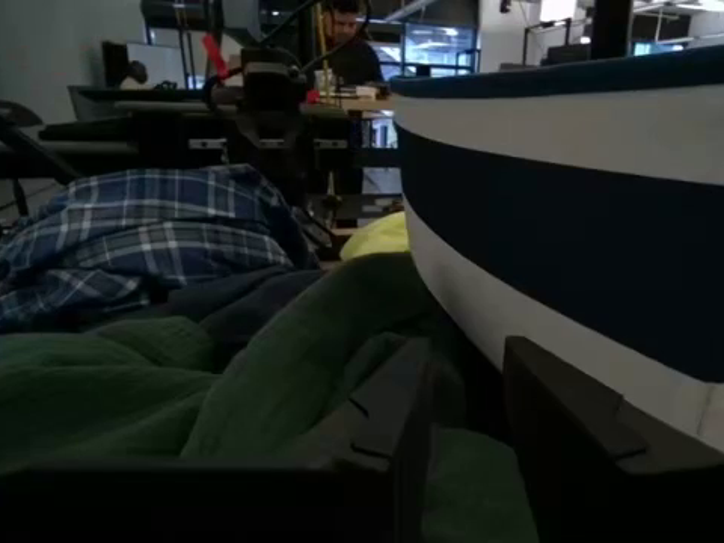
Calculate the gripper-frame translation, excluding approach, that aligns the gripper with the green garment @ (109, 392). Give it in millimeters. The move is 160mm to the left and 79mm down.
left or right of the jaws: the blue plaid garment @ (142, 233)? Left for the blue plaid garment @ (142, 233).
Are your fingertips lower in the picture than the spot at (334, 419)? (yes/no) No.
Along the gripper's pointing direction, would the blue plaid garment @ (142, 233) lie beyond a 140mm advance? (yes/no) Yes
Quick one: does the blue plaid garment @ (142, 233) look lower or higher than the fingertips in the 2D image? The blue plaid garment @ (142, 233) is higher in the 2D image.
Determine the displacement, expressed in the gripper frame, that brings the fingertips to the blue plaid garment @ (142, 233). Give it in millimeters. Measured from the fingertips in the end effector's frame, the blue plaid garment @ (142, 233) lies 230mm to the left, 48mm down and 272mm forward.
